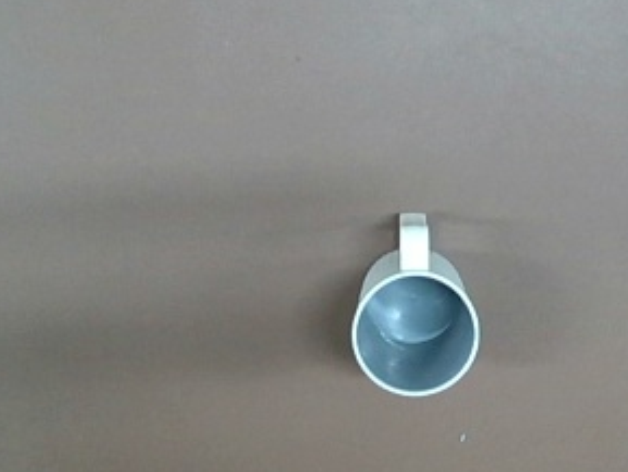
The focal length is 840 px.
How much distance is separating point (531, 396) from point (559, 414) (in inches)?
1.05

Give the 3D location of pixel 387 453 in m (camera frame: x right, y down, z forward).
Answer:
(0.058, 0.168, 0.648)

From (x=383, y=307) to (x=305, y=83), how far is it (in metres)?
0.17

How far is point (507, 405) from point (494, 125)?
0.21 m

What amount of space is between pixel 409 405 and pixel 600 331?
0.511 feet

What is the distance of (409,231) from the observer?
579 millimetres

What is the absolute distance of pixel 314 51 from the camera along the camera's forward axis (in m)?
0.59

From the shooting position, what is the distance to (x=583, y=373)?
2.034ft

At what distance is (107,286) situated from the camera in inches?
25.36

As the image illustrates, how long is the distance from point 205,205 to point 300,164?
0.08m

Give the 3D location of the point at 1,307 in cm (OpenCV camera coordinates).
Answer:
(-22.8, 5.3, 65.6)

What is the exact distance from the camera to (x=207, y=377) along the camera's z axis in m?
0.65

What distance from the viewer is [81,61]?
614 mm

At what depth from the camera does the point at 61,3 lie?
0.61m

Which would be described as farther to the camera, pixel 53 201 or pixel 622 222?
pixel 53 201

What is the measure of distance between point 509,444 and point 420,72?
29.1cm

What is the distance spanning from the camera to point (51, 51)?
0.61 metres

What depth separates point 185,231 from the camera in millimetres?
630

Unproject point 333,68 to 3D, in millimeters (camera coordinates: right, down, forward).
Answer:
(15, -118, 596)

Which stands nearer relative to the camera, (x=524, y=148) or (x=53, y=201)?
(x=524, y=148)
